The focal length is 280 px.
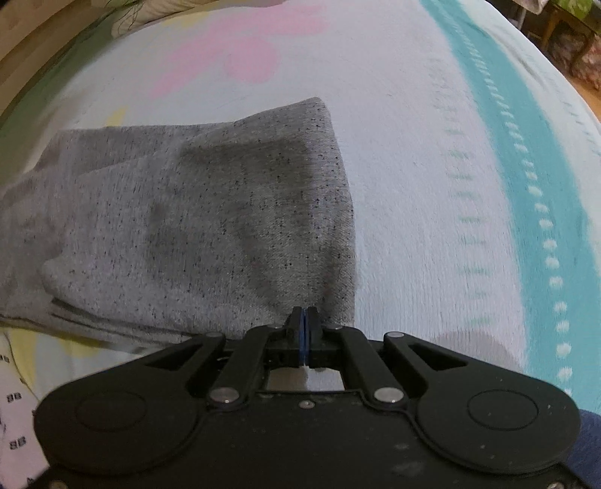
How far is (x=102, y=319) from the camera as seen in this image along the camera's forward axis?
143mm

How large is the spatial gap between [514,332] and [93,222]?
0.312 metres

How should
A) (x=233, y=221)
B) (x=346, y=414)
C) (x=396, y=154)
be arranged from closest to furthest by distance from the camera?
(x=346, y=414) → (x=233, y=221) → (x=396, y=154)

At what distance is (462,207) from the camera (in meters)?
0.192

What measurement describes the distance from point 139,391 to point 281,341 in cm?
5.4

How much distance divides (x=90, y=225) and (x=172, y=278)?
3.50 inches

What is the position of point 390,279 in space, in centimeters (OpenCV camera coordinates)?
(5.4, 1.8, 17.4)

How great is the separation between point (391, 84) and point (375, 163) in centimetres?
12.9

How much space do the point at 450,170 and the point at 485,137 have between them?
0.071 metres

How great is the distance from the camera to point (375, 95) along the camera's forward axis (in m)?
0.252

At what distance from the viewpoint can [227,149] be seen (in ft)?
0.543

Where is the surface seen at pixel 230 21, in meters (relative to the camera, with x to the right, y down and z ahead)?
(-0.149, -0.449, 0.395)

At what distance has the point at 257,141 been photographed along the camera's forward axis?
0.163 metres

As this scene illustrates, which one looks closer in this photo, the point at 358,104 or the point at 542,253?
the point at 542,253

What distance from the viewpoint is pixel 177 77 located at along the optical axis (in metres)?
0.309

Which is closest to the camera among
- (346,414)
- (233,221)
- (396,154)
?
(346,414)

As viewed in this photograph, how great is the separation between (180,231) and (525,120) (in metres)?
0.372

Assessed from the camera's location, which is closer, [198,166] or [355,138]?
[198,166]

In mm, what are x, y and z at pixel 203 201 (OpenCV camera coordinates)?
(-62, -30, 160)

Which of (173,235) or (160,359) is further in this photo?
(173,235)

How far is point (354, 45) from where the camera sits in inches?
12.08

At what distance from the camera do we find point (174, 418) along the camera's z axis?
44 mm

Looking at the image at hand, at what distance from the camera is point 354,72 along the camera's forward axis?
0.275 m
